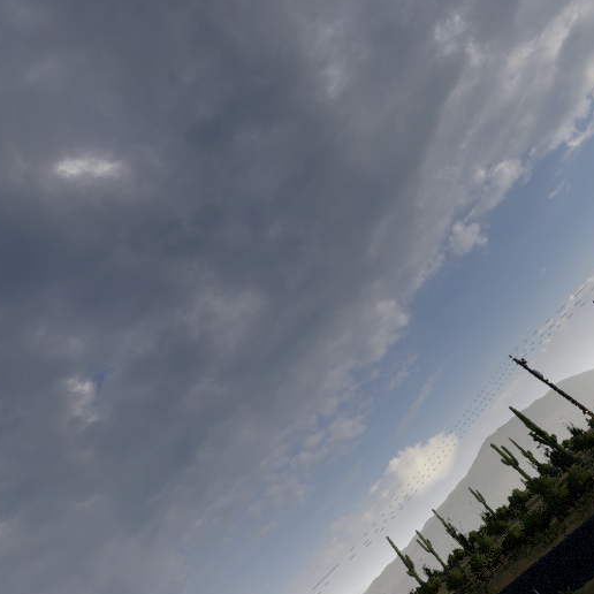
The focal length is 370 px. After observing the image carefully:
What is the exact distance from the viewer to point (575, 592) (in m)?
13.7

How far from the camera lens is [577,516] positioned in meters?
22.5

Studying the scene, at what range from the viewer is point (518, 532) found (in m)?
27.8

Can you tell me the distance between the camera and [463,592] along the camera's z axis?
28.9 metres

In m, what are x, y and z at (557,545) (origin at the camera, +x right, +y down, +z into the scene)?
(14.07, 13.55, 20.87)

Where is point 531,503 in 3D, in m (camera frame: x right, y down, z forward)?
(29.26, 26.17, 48.19)

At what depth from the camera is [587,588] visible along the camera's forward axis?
13.1m

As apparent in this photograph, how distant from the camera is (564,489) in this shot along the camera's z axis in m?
25.6

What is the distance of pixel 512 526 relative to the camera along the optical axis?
44.1m

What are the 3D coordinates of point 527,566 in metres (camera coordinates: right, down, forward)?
(13.50, 16.01, 22.55)

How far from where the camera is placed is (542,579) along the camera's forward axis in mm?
17657

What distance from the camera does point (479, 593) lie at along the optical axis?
1013 inches
